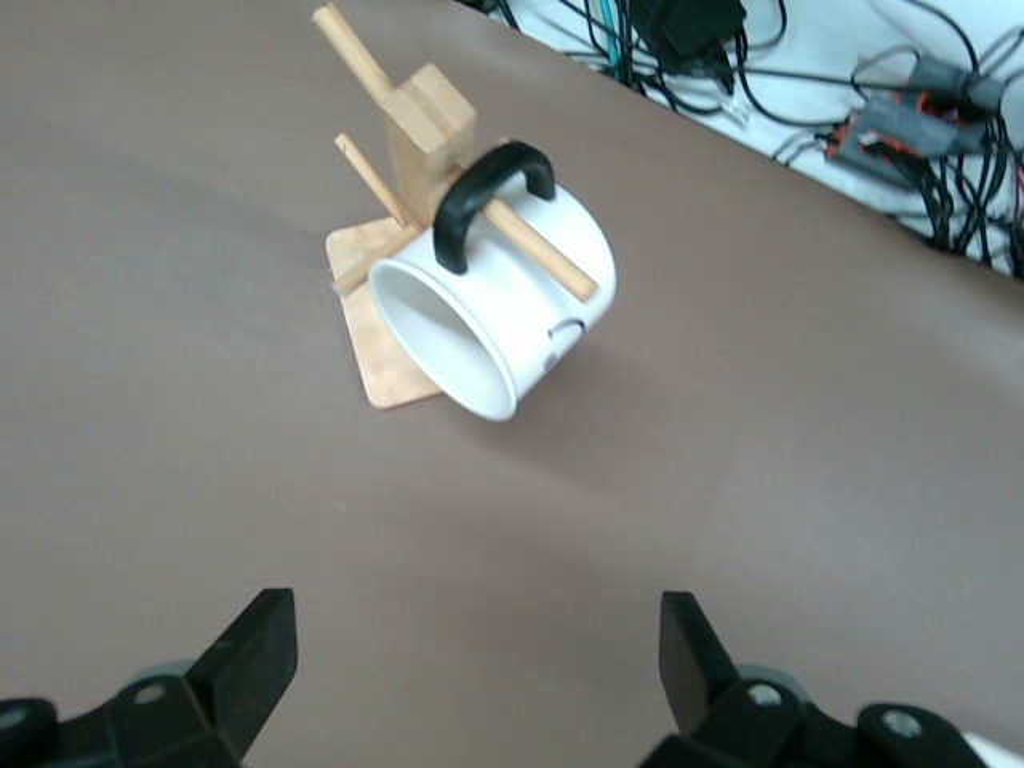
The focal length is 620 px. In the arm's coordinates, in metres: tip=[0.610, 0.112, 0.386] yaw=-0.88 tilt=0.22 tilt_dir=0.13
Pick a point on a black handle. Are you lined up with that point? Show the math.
Black handle: at (471, 192)
Spot straight below the gripper: (456, 502)
Gap right in the image ≈ 0.001 m
Gap up in the image ≈ 0.144 m
Image right, in the arm's axes = (cos(yaw), sin(yaw)) = (cos(-0.88), sin(-0.88)) = (0.637, -0.771)
Image up, in the arm's axes = (-sin(yaw), cos(yaw)) = (0.771, 0.637)
Move = gap right × image right + gap up × image up = 0.001 × (0.637, -0.771) + 0.144 × (0.771, 0.637) = (0.112, 0.091) m
Goal = tip + move = (0.610, 0.112) + (0.112, 0.091) = (0.722, 0.203) m
Distance to move = √(0.112² + 0.091²) = 0.144 m
Lined up (within 0.02 m)? 0.144 ≥ 0.02, so no
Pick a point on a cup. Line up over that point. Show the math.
Cup: at (474, 311)
Spot straight below the gripper: (456, 502)
Gap right in the image ≈ 0.004 m
Gap up in the image ≈ 0.103 m
Image right, in the arm's axes = (cos(yaw), sin(yaw)) = (cos(-0.88), sin(-0.88)) = (0.637, -0.771)
Image up, in the arm's axes = (-sin(yaw), cos(yaw)) = (0.771, 0.637)
Move = gap right × image right + gap up × image up = 0.004 × (0.637, -0.771) + 0.103 × (0.771, 0.637) = (0.082, 0.063) m
Goal = tip + move = (0.610, 0.112) + (0.082, 0.063) = (0.692, 0.175) m
Distance to move = √(0.082² + 0.063²) = 0.103 m
Lined up already (within 0.02 m)? 0.103 ≥ 0.02, so no
